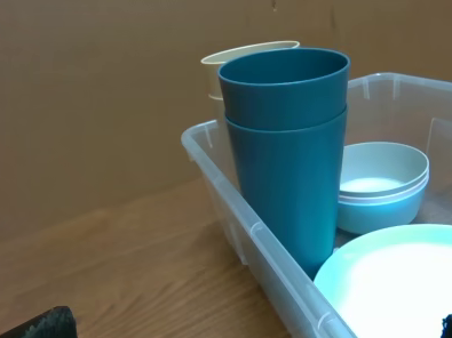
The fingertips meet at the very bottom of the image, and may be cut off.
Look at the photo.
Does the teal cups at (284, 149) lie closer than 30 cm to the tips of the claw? yes
